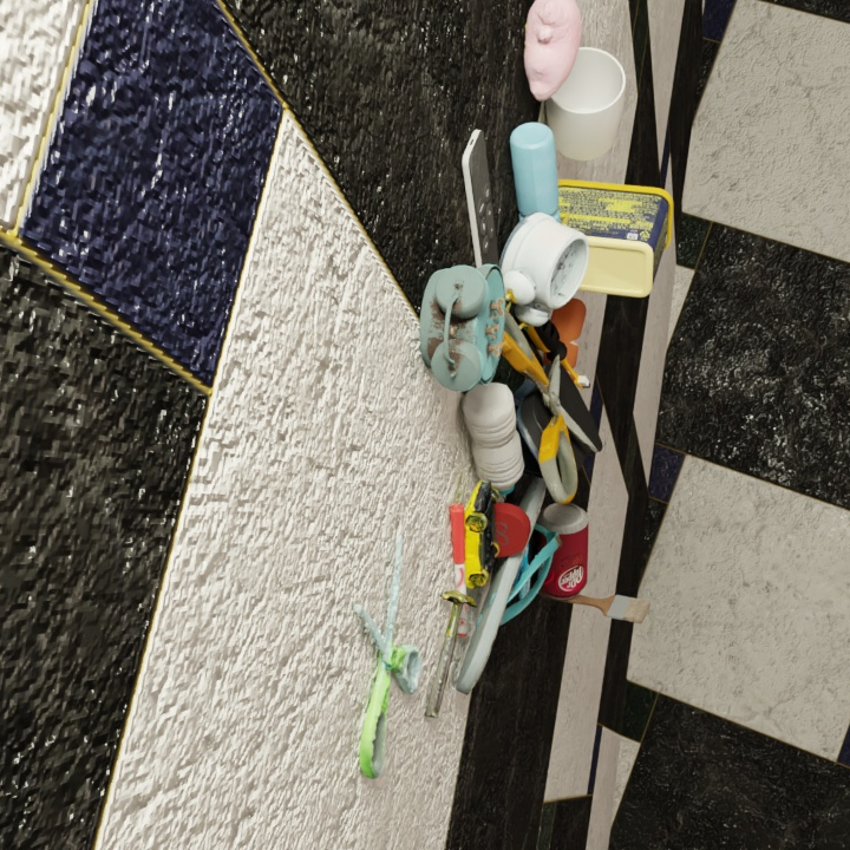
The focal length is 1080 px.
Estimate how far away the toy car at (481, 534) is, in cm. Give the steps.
Edges: (479, 481), (479, 588)
Physical size parallel to the image plane ≈ 9.5 cm
Apparent size = 588 - 481 = 107 px
Distance = focal length · physical size / apparent size = 1080 · 9.5 / 107 = 95.9 cm
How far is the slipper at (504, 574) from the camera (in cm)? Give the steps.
Edges: (542, 480), (461, 693)
Physical size parallel to the image plane ≈ 22.3 cm
Apparent size = √((542 - 461)² + (693 - 480)²) = 228 px
Distance = focal length · physical size / apparent size = 1080 · 22.3 / 228 = 105.6 cm
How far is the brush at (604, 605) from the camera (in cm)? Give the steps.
Edges: (546, 594), (648, 612)
Physical size parallel to the image plane ≈ 13.1 cm
Apparent size = √((648 - 546)² + (612 - 594)²) = 104 px
Distance = focal length · physical size / apparent size = 1080 · 13.1 / 104 = 136.0 cm
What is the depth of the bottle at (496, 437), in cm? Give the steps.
Edges: (484, 383), (503, 492)
Physical size parallel to the image plane ≈ 9.7 cm
Apparent size = √((503 - 484)² + (492 - 383)²) = 111 px
Distance = focal length · physical size / apparent size = 1080 · 9.7 / 111 = 94.4 cm
